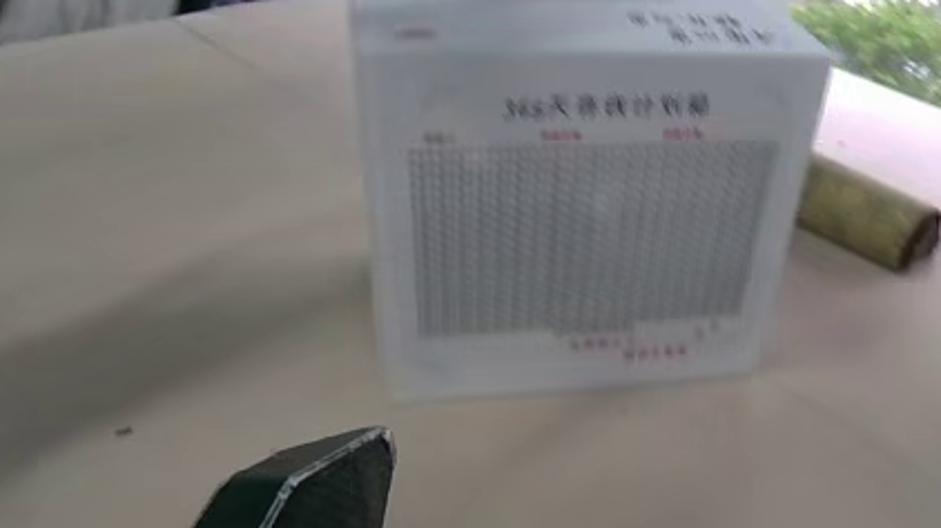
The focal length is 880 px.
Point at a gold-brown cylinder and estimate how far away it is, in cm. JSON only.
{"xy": [868, 212], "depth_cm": 46.9}
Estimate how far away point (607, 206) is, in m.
0.316
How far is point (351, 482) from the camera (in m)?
0.088
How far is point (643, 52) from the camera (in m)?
0.291
